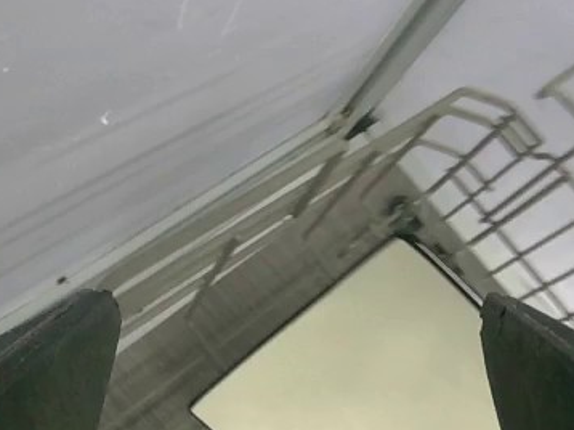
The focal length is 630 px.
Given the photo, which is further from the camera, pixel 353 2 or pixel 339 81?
pixel 339 81

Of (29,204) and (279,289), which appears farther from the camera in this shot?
(279,289)

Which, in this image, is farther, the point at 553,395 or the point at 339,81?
the point at 339,81

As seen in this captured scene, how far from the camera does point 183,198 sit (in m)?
0.497

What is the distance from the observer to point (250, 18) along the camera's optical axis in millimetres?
315

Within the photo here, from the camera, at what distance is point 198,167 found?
0.458 m

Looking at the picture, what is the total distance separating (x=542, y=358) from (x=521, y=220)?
1.541 ft

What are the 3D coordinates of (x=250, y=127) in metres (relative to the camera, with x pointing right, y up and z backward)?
(-0.026, 0.064, -0.467)

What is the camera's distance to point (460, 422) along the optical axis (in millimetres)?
240

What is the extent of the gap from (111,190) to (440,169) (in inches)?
12.51

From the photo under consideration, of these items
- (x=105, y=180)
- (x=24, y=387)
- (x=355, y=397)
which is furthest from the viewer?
(x=105, y=180)

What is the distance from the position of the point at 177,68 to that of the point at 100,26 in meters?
0.071

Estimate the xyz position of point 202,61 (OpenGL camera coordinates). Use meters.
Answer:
(-0.042, 0.076, -0.319)

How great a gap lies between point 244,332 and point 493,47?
0.294 metres

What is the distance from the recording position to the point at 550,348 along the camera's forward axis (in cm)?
10.6

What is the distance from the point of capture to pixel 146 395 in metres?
0.410

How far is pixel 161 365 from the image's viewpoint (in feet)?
1.391

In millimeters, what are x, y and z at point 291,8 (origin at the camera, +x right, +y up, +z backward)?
(2, 110, -339)

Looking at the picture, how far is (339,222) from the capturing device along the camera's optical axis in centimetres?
52.6

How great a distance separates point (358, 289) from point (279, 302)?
22.2cm

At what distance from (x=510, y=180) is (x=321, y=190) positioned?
0.165 m

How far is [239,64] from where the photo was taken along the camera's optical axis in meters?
0.354

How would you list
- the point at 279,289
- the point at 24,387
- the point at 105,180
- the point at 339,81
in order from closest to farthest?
the point at 24,387
the point at 105,180
the point at 279,289
the point at 339,81
